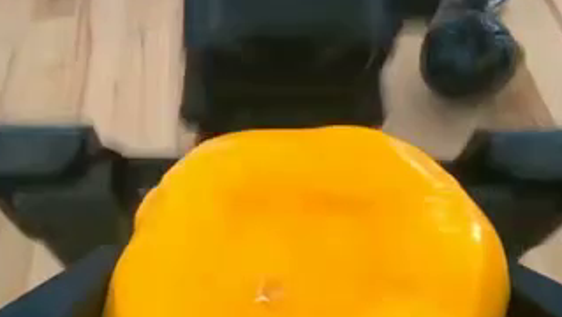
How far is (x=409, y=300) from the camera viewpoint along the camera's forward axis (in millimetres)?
77

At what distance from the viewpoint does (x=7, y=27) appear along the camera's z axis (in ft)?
1.661

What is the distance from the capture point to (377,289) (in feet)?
0.257

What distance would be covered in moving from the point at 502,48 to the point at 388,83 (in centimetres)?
8.3

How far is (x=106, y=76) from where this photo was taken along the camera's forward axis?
0.456m

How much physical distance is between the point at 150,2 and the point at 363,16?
1.364ft

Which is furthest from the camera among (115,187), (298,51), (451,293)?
(115,187)

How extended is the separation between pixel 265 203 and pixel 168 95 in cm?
36.5

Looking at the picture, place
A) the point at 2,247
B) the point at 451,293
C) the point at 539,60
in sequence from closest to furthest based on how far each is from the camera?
the point at 451,293 < the point at 2,247 < the point at 539,60

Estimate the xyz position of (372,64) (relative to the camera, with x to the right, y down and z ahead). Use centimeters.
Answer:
(2.4, -2.4, 15.1)

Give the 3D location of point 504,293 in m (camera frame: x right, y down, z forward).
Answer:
(0.032, 0.020, 0.084)

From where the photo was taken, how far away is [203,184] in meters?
0.088

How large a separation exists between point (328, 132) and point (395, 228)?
0.79 inches

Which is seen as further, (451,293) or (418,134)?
(418,134)

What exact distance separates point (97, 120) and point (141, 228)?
1.184 feet

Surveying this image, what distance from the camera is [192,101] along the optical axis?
0.168m

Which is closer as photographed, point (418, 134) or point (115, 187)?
point (115, 187)

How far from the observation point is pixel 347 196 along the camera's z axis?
0.280ft

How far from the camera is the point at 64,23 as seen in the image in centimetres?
50.2

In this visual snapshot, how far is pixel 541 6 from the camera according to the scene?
460mm

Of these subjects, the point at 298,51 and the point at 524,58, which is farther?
the point at 524,58

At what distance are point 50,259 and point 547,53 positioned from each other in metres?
0.377

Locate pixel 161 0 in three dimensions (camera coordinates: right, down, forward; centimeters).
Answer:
(-10.8, -14.1, 50.9)
